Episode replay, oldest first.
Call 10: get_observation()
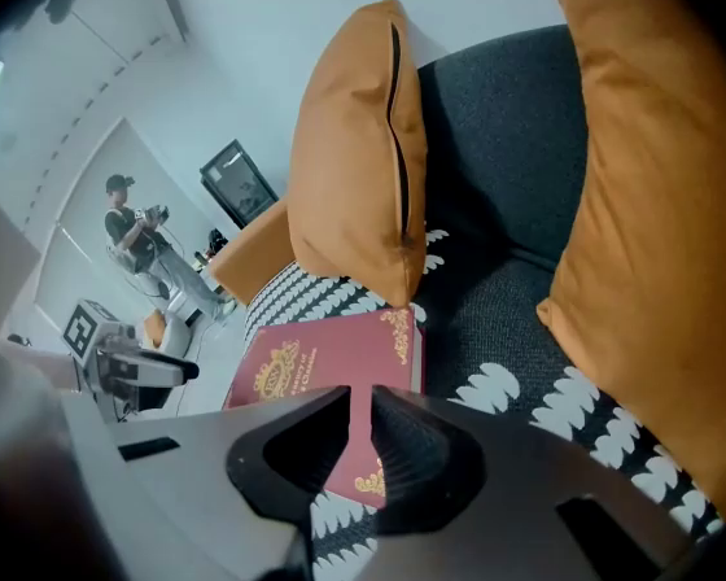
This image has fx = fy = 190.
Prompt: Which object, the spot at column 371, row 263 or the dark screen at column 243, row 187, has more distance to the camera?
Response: the dark screen at column 243, row 187

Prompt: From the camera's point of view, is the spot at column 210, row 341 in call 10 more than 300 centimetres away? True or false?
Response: false

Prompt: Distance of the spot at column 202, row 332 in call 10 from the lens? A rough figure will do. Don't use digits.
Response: one hundred eighty centimetres

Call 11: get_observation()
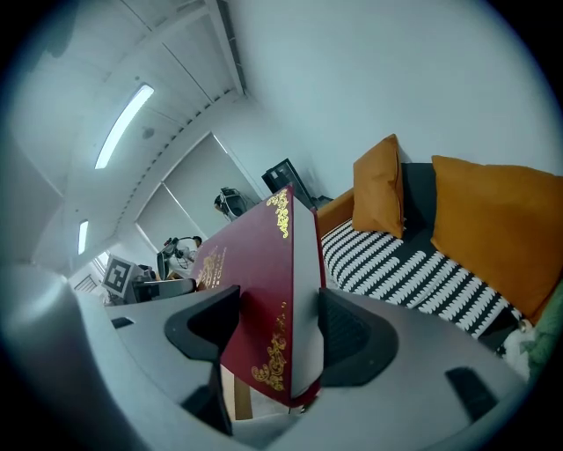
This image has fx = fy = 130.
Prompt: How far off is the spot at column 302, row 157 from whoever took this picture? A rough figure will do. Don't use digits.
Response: two hundred fifteen centimetres

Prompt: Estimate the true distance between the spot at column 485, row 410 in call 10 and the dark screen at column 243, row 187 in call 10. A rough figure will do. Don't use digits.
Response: one hundred eighty-four centimetres

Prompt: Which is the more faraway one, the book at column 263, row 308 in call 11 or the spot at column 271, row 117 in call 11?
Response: the spot at column 271, row 117 in call 11

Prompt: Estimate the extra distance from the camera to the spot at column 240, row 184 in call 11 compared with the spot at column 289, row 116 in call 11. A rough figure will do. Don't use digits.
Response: one hundred twenty-eight centimetres

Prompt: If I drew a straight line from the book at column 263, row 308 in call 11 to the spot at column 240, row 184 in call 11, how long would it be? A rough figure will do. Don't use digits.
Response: two hundred ninety-four centimetres

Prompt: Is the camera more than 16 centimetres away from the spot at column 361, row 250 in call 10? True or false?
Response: true

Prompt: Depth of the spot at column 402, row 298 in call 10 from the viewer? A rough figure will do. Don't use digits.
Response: twenty centimetres

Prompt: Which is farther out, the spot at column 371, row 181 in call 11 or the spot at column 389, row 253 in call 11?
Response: the spot at column 371, row 181 in call 11

